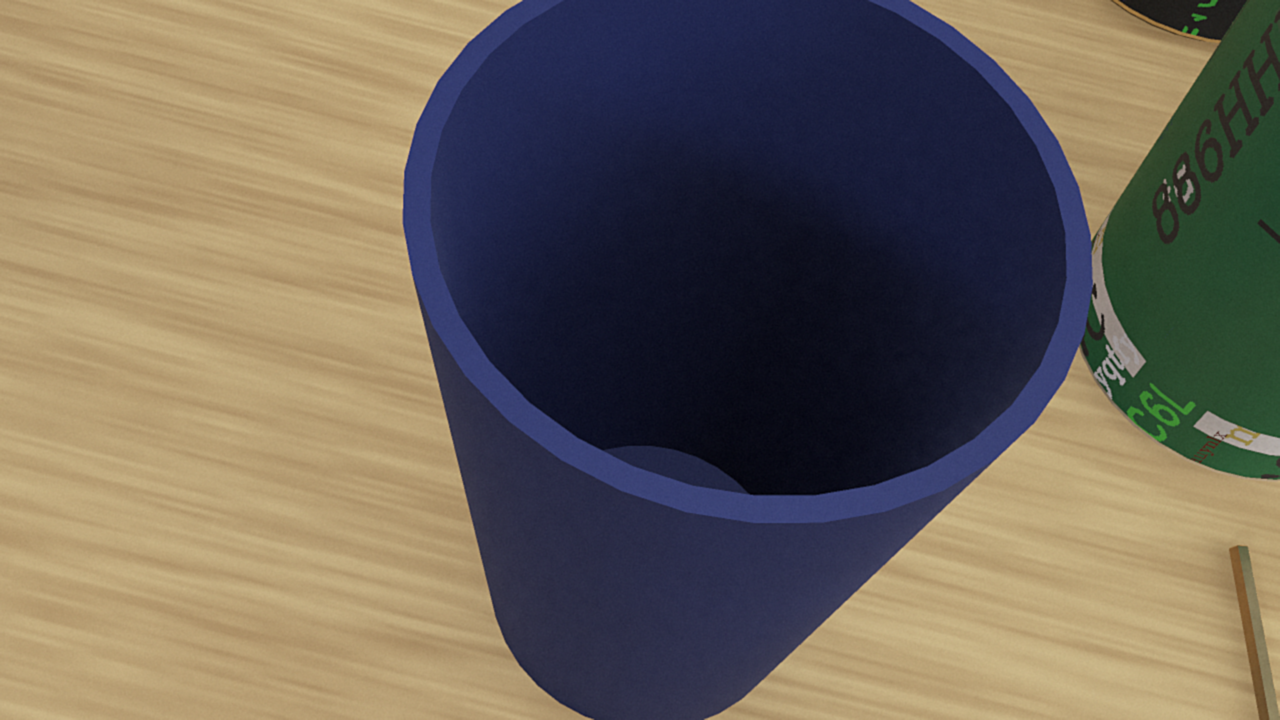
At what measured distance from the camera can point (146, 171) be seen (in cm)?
29.6

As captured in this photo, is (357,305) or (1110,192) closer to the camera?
(357,305)

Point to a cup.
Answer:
(726, 318)

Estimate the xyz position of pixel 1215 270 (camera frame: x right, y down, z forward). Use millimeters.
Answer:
(96, -15, 248)

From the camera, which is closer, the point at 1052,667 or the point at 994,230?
the point at 994,230

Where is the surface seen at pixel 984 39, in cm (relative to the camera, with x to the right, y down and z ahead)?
(7.9, -7.3, 33.8)

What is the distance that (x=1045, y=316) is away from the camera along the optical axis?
169 millimetres

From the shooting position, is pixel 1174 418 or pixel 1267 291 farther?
pixel 1174 418

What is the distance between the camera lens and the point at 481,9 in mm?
327

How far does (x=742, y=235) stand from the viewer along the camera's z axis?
22.4cm

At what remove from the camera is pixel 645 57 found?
19.4 cm

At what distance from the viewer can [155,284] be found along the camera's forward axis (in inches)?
11.16

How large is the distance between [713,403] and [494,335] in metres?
0.058

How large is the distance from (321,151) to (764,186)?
0.123m

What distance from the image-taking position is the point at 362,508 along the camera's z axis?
265mm

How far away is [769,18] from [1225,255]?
0.100 metres

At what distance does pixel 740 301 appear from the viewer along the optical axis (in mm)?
236

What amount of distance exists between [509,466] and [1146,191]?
15.3cm
